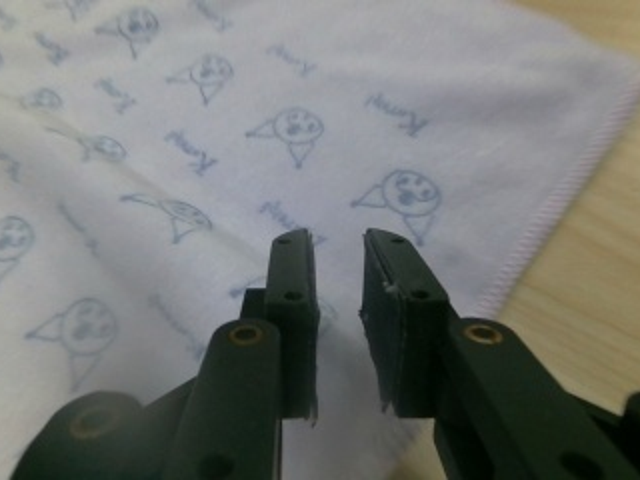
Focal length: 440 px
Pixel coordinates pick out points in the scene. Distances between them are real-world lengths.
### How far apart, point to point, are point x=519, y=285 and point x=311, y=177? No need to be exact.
79 mm

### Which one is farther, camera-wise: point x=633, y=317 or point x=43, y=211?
Point x=43, y=211

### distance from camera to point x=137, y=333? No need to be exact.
120 mm

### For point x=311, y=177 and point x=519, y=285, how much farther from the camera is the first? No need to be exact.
26 mm

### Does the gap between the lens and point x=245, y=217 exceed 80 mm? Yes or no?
Yes

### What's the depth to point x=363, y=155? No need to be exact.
165 mm

